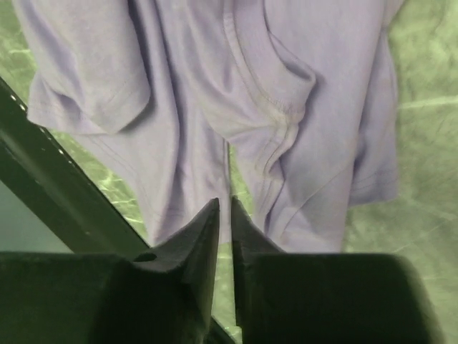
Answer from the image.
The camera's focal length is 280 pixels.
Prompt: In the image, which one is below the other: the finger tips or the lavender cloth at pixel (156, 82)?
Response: the finger tips

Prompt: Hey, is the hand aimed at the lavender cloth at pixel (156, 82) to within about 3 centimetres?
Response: no

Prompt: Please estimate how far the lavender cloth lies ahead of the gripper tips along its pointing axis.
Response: 8.8 centimetres

